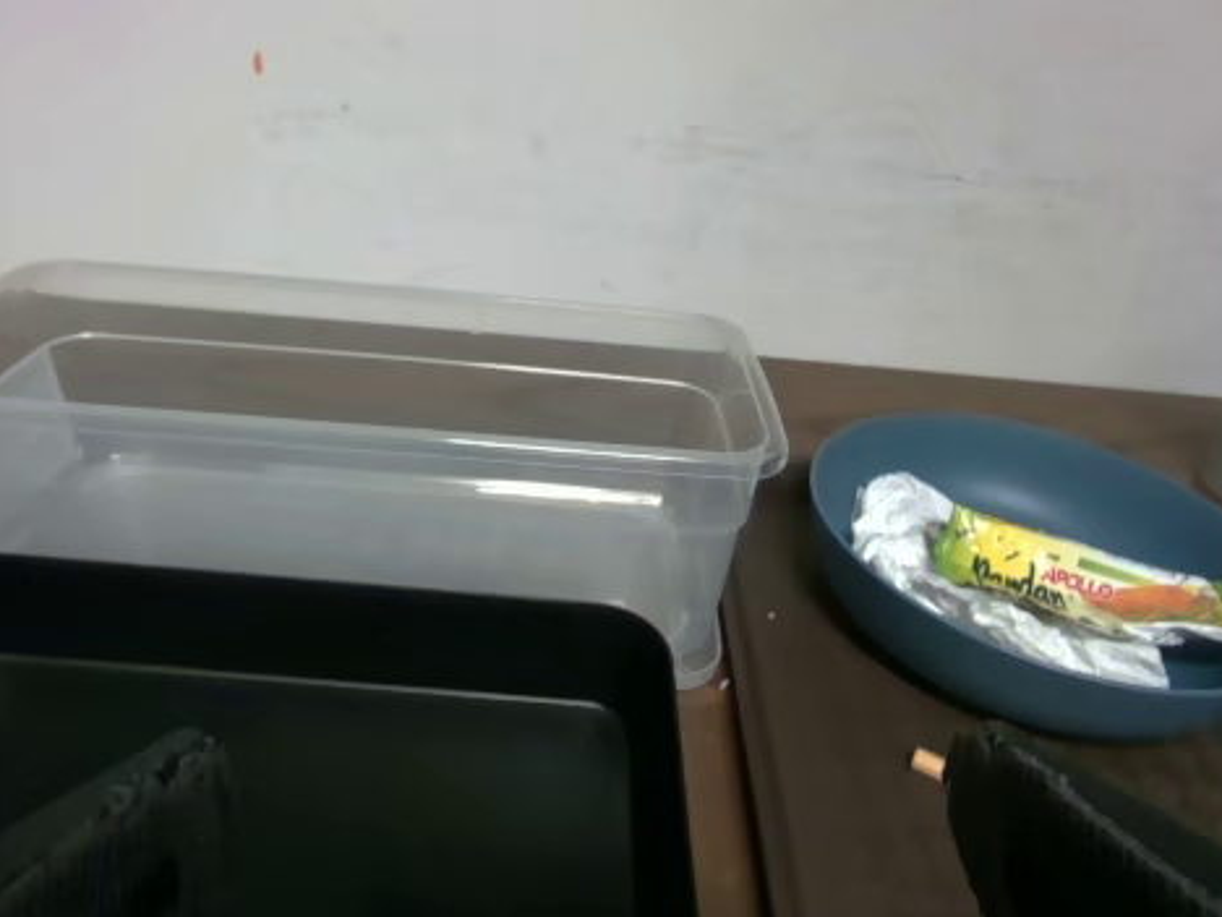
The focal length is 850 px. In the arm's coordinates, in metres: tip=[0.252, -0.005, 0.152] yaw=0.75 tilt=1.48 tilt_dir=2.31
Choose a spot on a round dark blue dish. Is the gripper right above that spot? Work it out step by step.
Round dark blue dish: at (1103, 484)
Going straight down, the gripper lands: below the image
Gap right in the image ≈ 0.275 m
Gap up in the image ≈ 0.292 m
Image right, in the arm's axes = (cos(yaw), sin(yaw)) = (cos(0.75), sin(0.75)) = (0.732, 0.682)
Image up, in the arm's axes = (-sin(yaw), cos(yaw)) = (-0.682, 0.732)
Move = gap right · image right + gap up · image up = 0.275 · (0.732, 0.682) + 0.292 · (-0.682, 0.732) = (0.002, 0.401) m
Target = tip + move = (0.252, -0.005) + (0.002, 0.401) = (0.254, 0.396) m
Length of the move = √(0.002² + 0.401²) = 0.401 m
Lined up (within 0.02 m)? 0.401 ≥ 0.02, so no
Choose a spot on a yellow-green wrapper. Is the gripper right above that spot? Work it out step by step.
Yellow-green wrapper: at (1090, 586)
Going straight down, the gripper lands: below the image
Gap right in the image ≈ 0.235 m
Gap up in the image ≈ 0.221 m
Image right, in the arm's axes = (cos(yaw), sin(yaw)) = (cos(0.75), sin(0.75)) = (0.732, 0.682)
Image up, in the arm's axes = (-sin(yaw), cos(yaw)) = (-0.682, 0.732)
Move = gap right · image right + gap up · image up = 0.235 · (0.732, 0.682) + 0.221 · (-0.682, 0.732) = (0.021, 0.322) m
Target = tip + move = (0.252, -0.005) + (0.021, 0.322) = (0.273, 0.317) m
Length of the move = √(0.021² + 0.322²) = 0.323 m
Lined up (within 0.02 m)? 0.323 ≥ 0.02, so no
